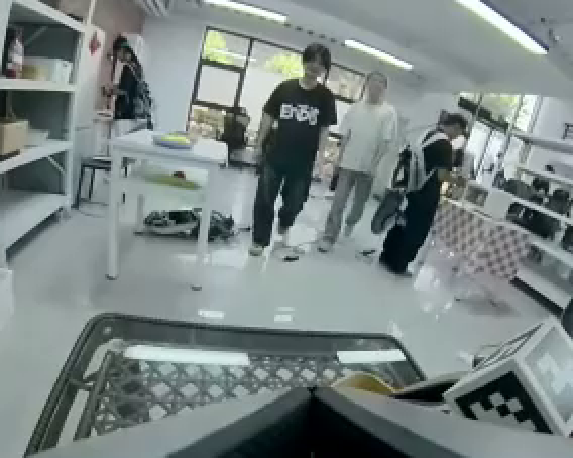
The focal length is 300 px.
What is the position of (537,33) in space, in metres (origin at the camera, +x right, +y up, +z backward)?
(2.693, 2.186, -2.424)

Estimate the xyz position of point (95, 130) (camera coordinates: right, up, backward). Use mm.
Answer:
(-1894, 986, -2747)

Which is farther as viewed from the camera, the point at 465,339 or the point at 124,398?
the point at 465,339

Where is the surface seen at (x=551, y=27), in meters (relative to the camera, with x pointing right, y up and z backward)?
(2.708, 2.150, -2.217)

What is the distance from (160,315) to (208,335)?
1.130 m

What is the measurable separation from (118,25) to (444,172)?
190.74 inches

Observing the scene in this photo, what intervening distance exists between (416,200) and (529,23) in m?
2.467

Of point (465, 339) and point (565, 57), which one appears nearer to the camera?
point (465, 339)

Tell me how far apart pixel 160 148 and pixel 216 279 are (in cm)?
89.5

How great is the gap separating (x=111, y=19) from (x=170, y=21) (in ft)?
4.891

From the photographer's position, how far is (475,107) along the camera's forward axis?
15.974 feet

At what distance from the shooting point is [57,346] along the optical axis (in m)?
1.123

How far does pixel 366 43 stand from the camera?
4503 millimetres

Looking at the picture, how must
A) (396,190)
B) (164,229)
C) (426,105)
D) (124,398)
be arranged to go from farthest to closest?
(426,105) > (396,190) > (164,229) > (124,398)

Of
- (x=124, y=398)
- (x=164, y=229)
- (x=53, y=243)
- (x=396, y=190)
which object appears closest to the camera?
(x=124, y=398)

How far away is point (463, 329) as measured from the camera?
2.000 m

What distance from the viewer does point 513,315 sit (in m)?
2.393

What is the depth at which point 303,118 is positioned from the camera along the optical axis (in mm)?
2190

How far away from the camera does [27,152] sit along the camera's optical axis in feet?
5.028

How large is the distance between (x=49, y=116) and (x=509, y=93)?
597.9 cm

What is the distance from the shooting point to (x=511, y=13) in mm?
2398

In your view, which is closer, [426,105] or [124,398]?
[124,398]

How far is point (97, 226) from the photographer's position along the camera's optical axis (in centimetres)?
221.4
